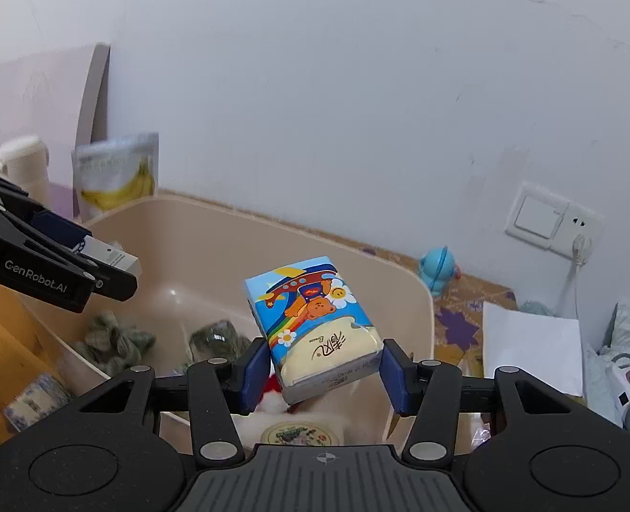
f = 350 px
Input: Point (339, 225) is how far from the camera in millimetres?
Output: 586
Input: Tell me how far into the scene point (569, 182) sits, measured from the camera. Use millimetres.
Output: 440
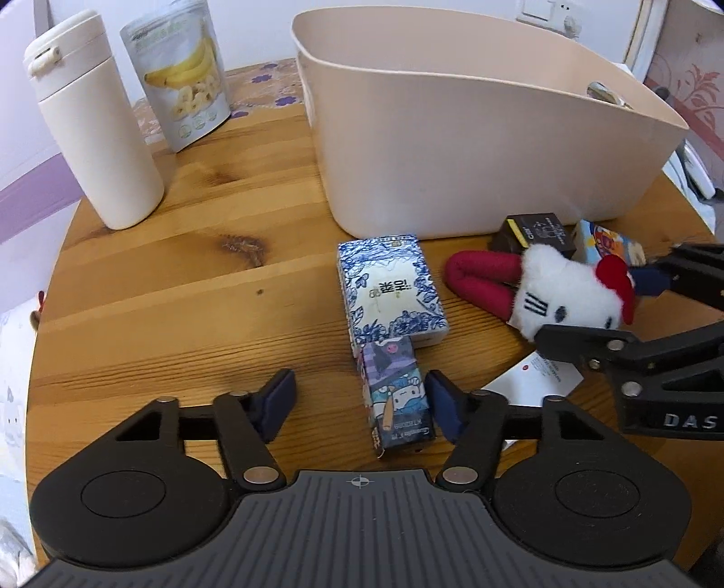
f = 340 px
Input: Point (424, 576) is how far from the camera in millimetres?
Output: 36
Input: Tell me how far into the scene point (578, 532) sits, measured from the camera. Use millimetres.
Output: 38
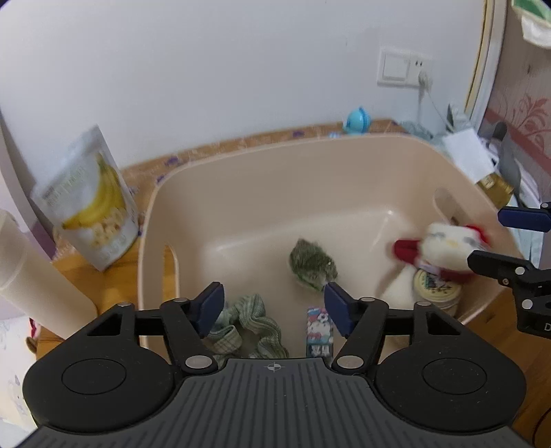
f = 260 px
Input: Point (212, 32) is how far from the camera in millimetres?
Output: 324
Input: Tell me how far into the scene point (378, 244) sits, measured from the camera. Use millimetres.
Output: 299
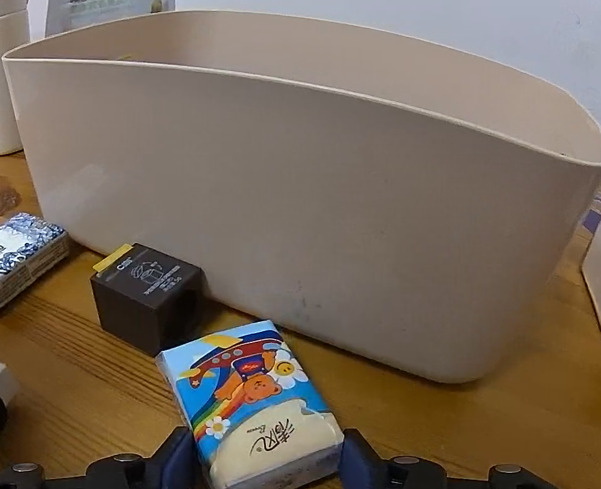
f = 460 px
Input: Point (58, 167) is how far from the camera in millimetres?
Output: 210
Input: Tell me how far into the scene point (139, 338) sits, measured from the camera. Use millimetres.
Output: 190
